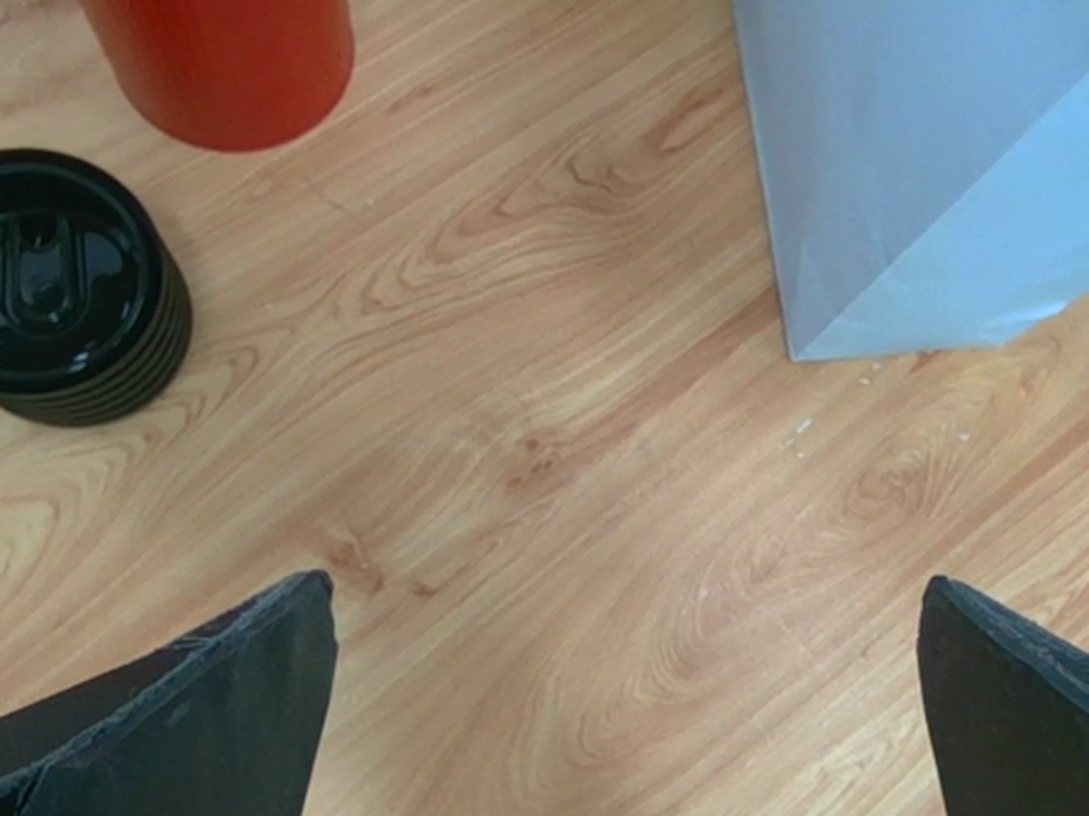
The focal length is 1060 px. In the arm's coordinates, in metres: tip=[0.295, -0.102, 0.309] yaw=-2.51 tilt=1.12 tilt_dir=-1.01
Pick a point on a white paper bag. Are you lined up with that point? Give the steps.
White paper bag: at (1058, 57)
Going straight down, the gripper lands at: (523, 686)
Error right in the picture ≈ 0.122 m
Error up in the picture ≈ 0.153 m
Picture right, in the arm's axes = (cos(yaw), sin(yaw)) = (cos(-2.51), sin(-2.51)) = (-0.807, -0.590)
Picture up, in the arm's axes = (-sin(yaw), cos(yaw)) = (0.590, -0.807)
Move = error right × picture right + error up × picture up = 0.122 × (-0.807, -0.590) + 0.153 × (0.590, -0.807) = (-0.008, -0.195) m
Goal = tip + move = (0.295, -0.102) + (-0.008, -0.195) = (0.287, -0.297) m
Length of the move = √((-0.008)² + (-0.195)²) = 0.195 m
Lined up (within 0.02 m)? 0.195 ≥ 0.02, so no
